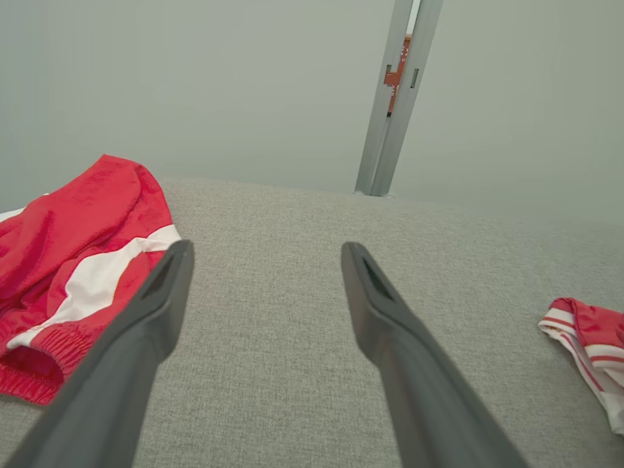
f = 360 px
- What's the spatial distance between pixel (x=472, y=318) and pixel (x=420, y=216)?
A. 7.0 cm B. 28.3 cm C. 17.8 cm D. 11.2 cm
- C. 17.8 cm
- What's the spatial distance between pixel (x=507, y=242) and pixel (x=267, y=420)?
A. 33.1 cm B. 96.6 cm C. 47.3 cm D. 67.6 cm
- A. 33.1 cm
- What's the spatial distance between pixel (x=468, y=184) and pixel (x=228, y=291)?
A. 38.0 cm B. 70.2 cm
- B. 70.2 cm
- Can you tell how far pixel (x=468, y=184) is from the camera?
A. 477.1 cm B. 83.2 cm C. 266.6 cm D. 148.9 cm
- B. 83.2 cm
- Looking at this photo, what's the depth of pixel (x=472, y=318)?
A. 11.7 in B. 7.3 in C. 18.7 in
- A. 11.7 in
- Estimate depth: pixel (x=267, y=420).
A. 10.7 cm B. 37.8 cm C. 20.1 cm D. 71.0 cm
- C. 20.1 cm
